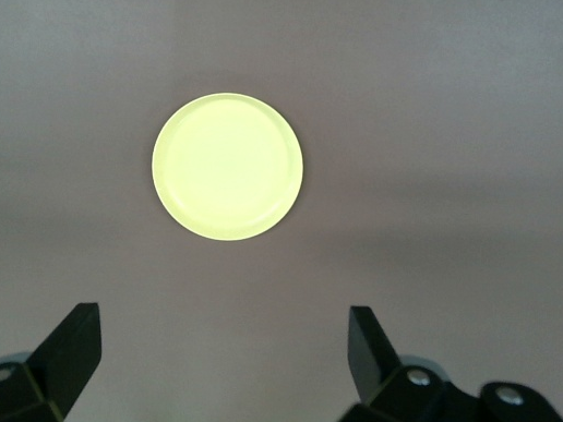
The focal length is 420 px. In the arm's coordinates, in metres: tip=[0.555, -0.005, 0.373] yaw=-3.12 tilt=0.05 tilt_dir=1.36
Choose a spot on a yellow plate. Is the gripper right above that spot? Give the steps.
Yellow plate: pixel (226, 155)
Spot straight below the gripper: (248, 162)
Offset right in the picture ≈ -0.028 m
Offset up in the picture ≈ 0.010 m
Picture right, in the arm's axes = (cos(yaw), sin(yaw)) = (cos(-3.12), sin(-3.12)) = (-1.000, -0.022)
Picture up, in the arm's axes = (-sin(yaw), cos(yaw)) = (0.022, -1.000)
Move = offset right * picture right + offset up * picture up = -0.028 * (-1.000, -0.022) + 0.010 * (0.022, -1.000) = (0.028, -0.009) m
Goal = tip + move = (0.555, -0.005) + (0.028, -0.009) = (0.583, -0.014) m
Distance to move = sqrt(0.028^2 + (-0.009)^2) = 0.029 m
Lined up (within 0.02 m)? 0.029 >= 0.02, so no
